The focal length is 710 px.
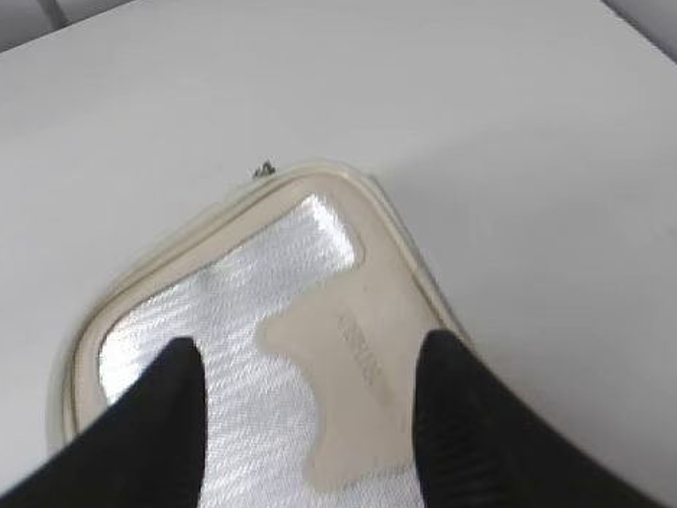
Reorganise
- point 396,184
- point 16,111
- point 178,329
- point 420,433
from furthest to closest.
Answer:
point 16,111, point 396,184, point 178,329, point 420,433

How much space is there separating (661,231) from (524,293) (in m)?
0.085

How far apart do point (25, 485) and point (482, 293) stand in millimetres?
356

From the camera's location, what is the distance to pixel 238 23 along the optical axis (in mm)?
638

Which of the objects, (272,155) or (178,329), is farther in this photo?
(272,155)

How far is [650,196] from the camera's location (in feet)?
1.398

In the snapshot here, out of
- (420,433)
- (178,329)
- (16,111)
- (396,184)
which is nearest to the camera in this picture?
(420,433)

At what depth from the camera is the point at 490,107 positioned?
0.501 m

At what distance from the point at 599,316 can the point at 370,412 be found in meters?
0.159

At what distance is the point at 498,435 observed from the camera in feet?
0.282

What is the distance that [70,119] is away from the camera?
2.014ft

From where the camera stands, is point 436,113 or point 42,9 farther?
point 42,9

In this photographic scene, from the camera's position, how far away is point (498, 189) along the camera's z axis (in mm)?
456

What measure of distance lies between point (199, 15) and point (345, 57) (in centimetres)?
17.5

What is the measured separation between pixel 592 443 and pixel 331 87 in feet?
1.081

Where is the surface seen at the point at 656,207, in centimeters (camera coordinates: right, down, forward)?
(18.5, -2.7, 42.0)

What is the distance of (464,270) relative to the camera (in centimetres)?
42.6

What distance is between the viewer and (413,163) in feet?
1.596

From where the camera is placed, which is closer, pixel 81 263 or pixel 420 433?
pixel 420 433

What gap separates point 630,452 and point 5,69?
2.097 ft

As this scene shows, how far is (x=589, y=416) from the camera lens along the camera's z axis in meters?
0.357

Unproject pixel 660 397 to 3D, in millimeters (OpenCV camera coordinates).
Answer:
(157, 70, 355)

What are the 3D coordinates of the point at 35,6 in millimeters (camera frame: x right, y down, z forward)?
(-301, -246, 697)
